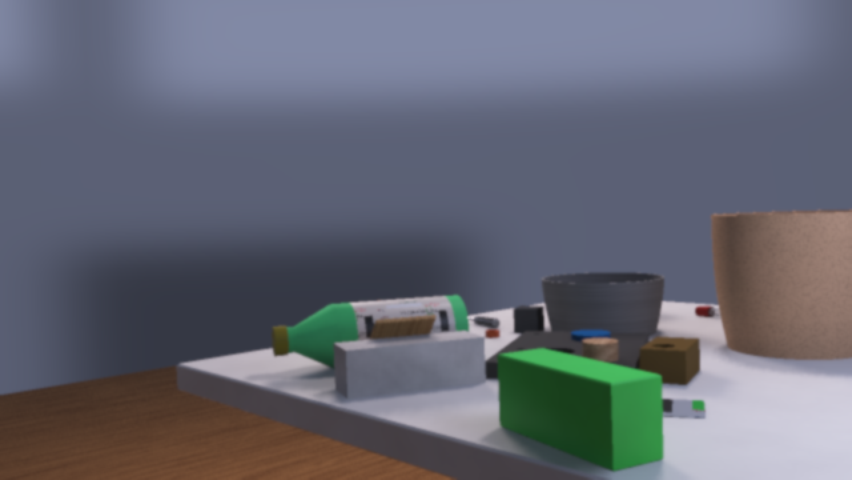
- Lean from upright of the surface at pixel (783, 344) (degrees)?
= 12
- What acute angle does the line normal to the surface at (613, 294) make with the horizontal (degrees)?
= 5
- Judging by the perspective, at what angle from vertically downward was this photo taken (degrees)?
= 88
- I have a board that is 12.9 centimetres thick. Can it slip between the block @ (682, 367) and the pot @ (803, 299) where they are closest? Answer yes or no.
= No.
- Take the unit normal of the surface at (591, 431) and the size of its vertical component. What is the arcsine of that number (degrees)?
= 0
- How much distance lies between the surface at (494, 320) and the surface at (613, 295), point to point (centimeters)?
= 18.8
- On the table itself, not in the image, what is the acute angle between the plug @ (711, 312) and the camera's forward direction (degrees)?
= 36
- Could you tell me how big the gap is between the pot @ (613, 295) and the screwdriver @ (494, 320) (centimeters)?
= 7.0
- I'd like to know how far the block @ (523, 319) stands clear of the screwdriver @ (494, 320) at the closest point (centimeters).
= 3.2
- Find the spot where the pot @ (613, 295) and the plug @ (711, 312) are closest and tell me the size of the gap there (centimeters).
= 11.1
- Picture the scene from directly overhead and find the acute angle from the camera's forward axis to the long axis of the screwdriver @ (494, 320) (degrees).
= 32
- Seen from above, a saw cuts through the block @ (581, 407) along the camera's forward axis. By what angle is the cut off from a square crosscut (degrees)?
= 62
